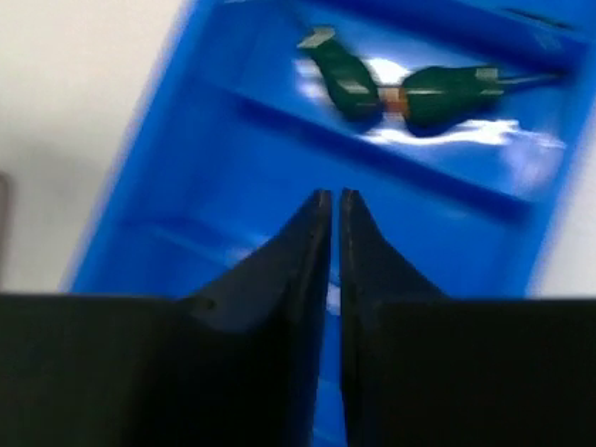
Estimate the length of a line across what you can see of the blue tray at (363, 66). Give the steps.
Physical span ≈ 19.2 cm
Opposite edges: (192, 4), (577, 145)
Span in pixels = √((577 - 192)² + (145 - 4)²) = 410 px
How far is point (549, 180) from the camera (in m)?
0.235
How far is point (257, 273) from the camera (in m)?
0.089
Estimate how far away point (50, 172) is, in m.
0.365
